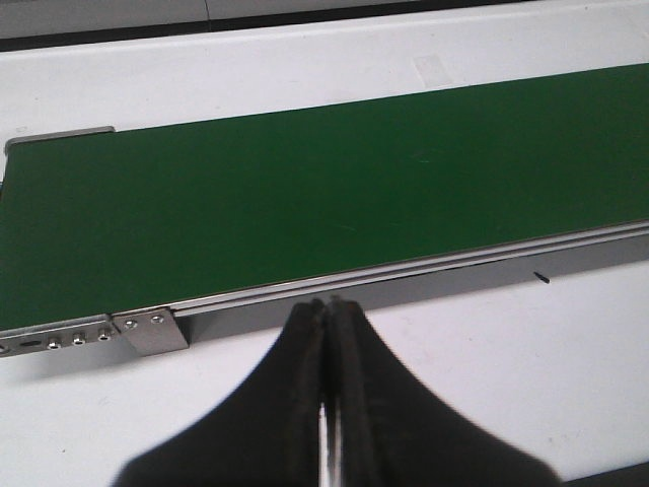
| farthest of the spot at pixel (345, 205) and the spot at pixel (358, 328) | spot at pixel (345, 205) |
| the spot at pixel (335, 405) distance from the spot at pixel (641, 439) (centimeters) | 34 |
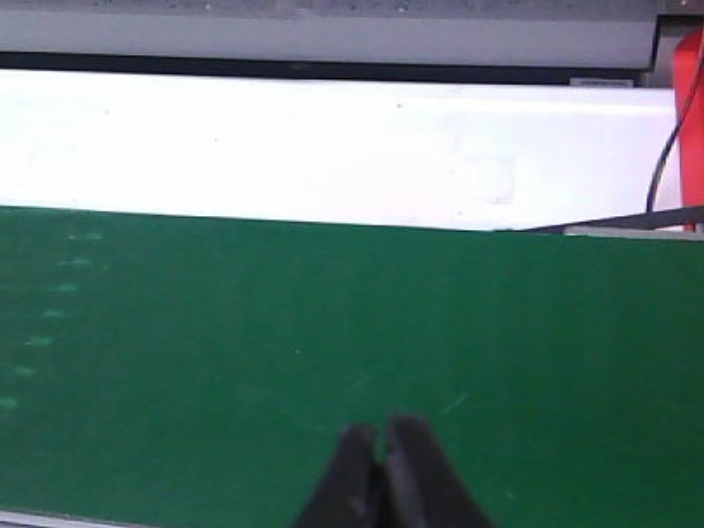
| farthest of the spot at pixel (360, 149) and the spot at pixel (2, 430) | spot at pixel (360, 149) |
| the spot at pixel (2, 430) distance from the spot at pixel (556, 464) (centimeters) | 21 |
